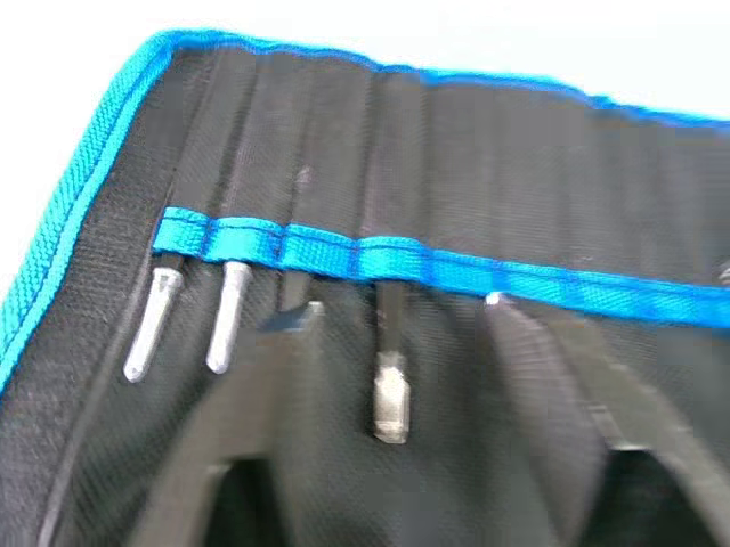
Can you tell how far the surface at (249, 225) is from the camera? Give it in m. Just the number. 0.114
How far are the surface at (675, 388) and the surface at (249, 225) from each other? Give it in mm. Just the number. 111
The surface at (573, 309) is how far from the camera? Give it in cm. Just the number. 11.1
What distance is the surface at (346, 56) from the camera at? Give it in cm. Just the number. 14.6
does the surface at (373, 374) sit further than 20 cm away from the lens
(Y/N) N.
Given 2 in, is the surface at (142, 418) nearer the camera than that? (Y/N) N.
